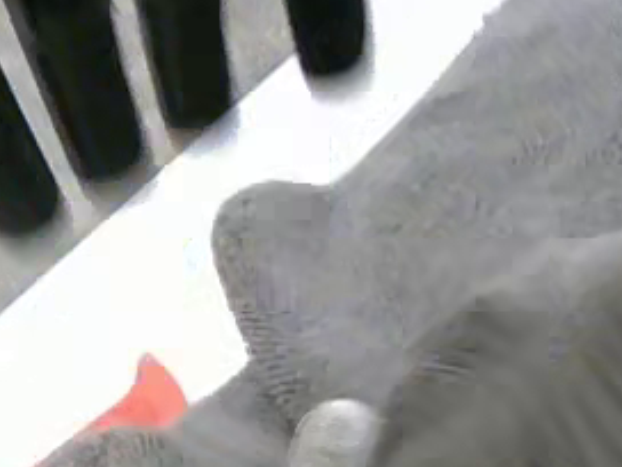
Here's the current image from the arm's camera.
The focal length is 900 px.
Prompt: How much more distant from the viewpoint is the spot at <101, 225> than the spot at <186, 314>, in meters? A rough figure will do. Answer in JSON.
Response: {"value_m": 0.21}

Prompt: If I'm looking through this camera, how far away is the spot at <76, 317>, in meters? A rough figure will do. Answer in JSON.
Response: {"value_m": 0.59}

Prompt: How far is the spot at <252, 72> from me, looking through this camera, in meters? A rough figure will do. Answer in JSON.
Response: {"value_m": 0.75}

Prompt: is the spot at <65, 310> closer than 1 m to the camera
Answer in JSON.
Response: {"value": true}

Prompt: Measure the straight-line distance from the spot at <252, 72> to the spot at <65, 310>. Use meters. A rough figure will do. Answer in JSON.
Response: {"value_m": 0.26}

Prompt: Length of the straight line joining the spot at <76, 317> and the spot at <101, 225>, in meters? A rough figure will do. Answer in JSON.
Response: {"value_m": 0.13}

